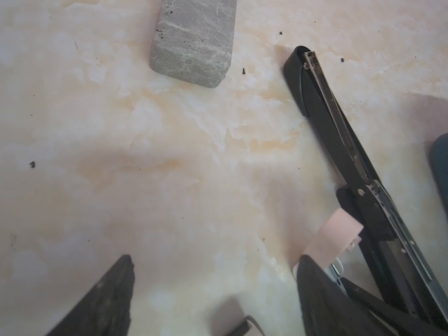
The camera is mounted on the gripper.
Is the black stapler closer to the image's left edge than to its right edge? no
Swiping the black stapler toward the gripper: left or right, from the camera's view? left
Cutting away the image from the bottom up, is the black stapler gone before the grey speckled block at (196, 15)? yes
